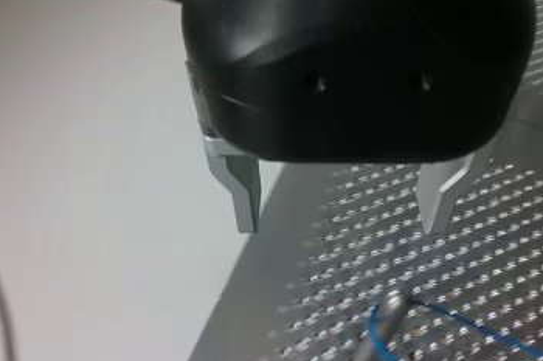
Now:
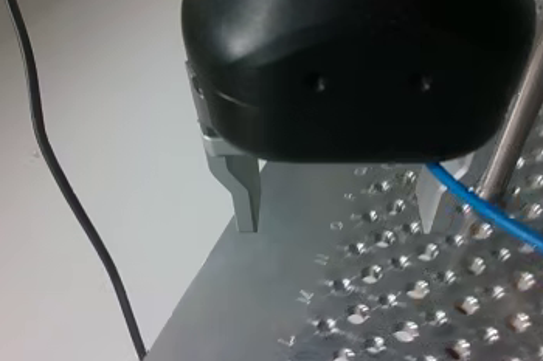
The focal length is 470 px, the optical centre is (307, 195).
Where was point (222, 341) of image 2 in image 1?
out of view
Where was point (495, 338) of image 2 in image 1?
out of view
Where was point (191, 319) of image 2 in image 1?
out of view
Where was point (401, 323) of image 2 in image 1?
out of view
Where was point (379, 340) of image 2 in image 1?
out of view
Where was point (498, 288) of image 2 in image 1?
out of view
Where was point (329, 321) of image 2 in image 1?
out of view
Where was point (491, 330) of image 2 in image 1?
out of view
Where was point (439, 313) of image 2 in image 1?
out of view
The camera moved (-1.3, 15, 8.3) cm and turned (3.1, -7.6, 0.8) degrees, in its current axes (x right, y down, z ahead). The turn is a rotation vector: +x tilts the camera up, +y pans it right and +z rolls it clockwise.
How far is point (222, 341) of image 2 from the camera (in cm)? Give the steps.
Same point in image 1: out of view, so can't triangulate
Depth by eye ~ 19.0 cm
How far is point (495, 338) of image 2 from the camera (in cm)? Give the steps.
Same point in image 1: out of view, so can't triangulate
Depth by eye ~ 18.8 cm
